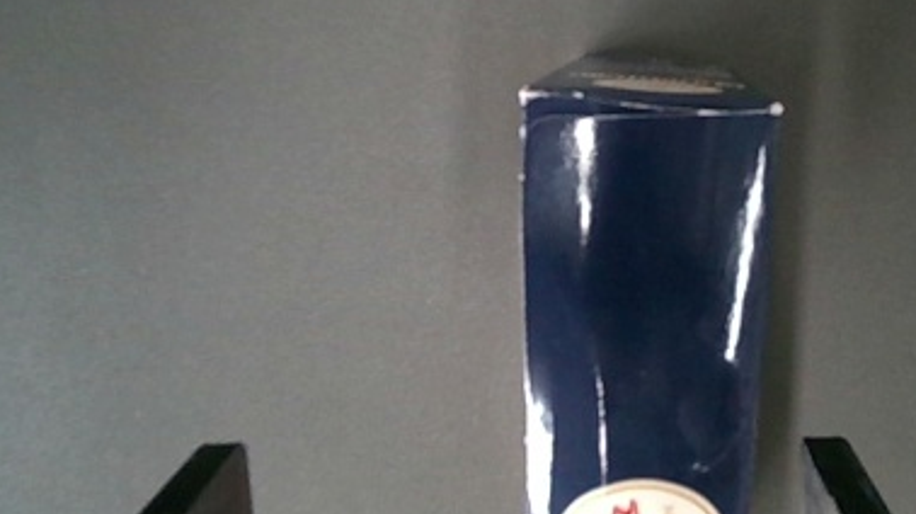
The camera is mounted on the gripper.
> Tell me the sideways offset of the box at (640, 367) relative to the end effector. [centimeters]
right by 2.1 cm
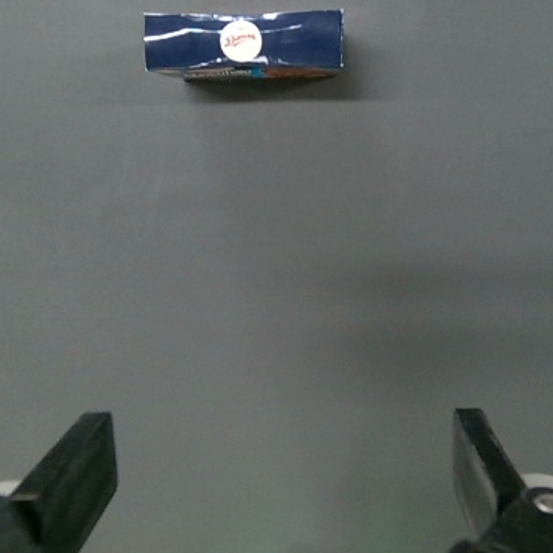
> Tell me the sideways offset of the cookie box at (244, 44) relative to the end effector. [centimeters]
left by 4.5 cm
